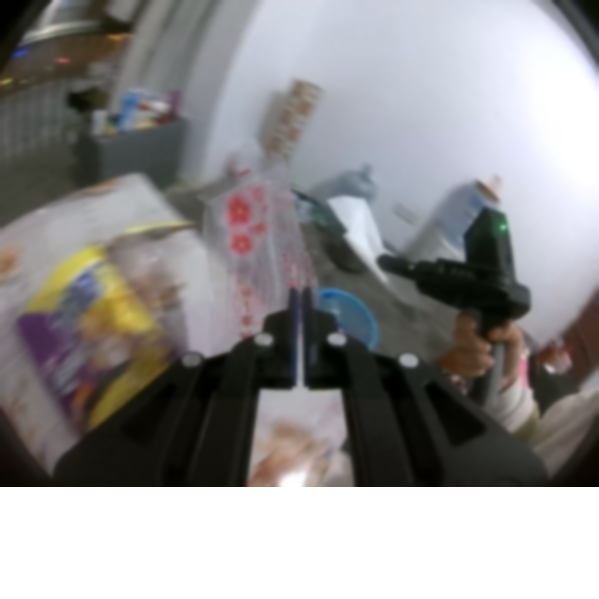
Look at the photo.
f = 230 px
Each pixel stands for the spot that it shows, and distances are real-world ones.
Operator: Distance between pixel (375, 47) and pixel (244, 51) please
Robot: 2.8 ft.
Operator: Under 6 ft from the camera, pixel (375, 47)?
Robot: Yes.
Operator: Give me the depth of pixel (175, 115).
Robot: 3.1 ft.
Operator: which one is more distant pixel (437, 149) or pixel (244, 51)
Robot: Pixel (437, 149).
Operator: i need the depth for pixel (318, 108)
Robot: 4.5 ft.
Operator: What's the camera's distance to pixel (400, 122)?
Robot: 4.0 ft.
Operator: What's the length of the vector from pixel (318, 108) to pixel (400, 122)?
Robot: 1.8 ft.
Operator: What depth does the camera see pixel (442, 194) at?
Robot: 4.4 ft.
